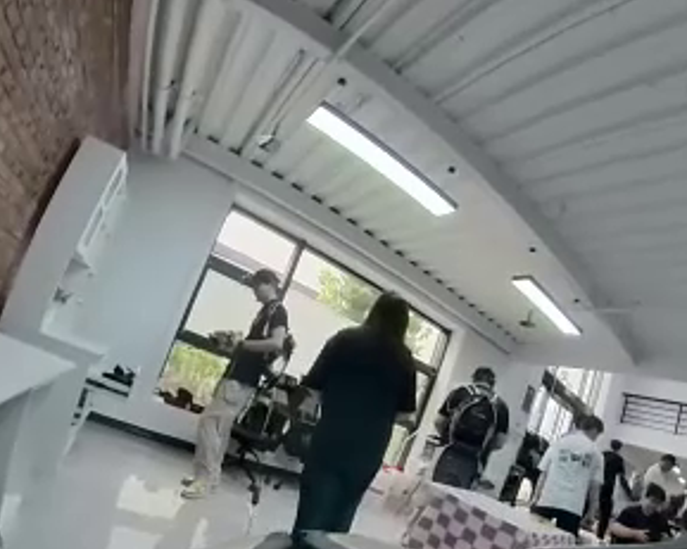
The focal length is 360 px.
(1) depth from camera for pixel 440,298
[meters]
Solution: 4.69
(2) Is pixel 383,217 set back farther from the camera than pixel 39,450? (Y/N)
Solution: Y
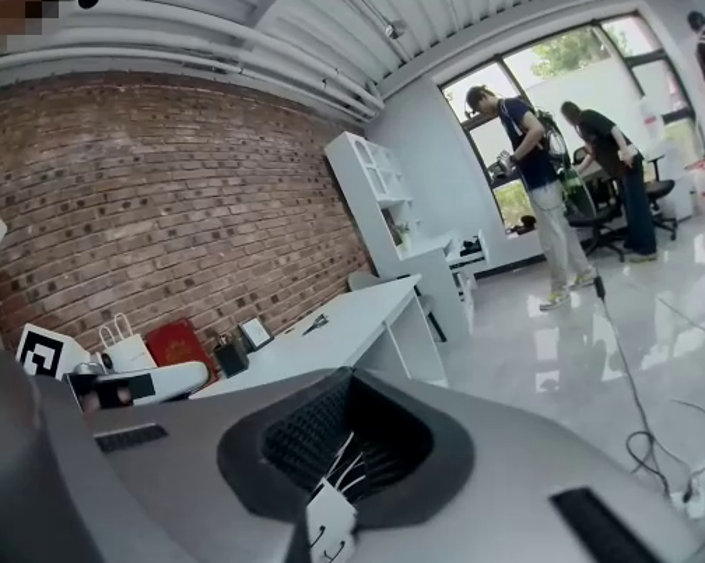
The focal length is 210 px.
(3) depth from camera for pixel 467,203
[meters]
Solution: 2.21
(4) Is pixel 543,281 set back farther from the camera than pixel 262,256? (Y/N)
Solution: Y
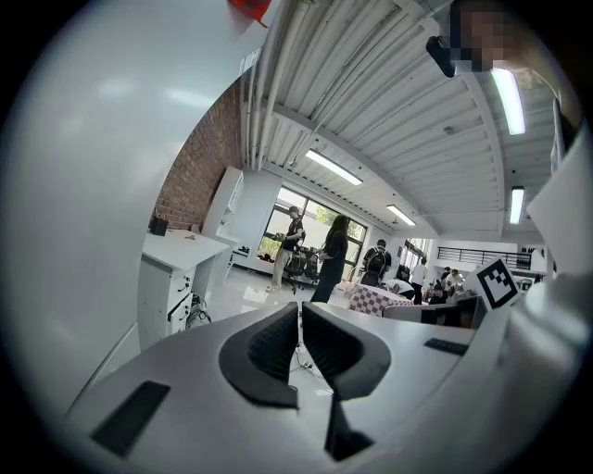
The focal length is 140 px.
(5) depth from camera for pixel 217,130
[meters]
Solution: 1.26
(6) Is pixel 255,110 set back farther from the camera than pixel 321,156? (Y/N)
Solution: N
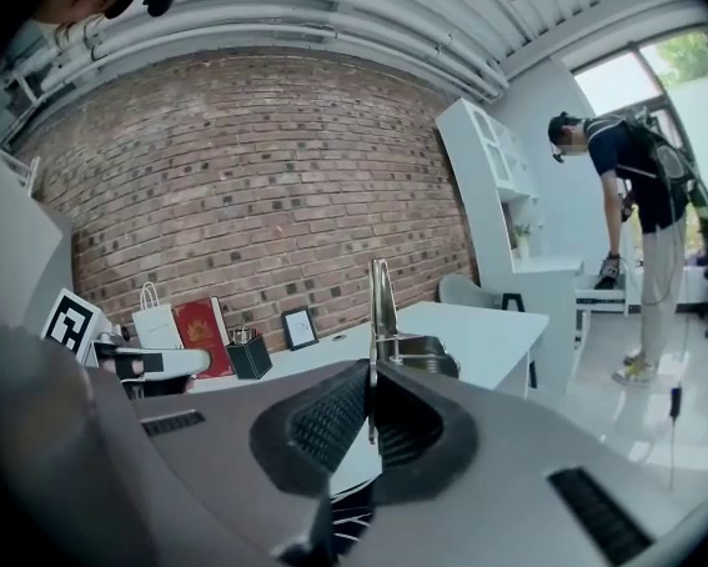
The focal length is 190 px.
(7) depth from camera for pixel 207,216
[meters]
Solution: 0.62
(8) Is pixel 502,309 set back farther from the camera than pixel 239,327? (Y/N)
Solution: Y
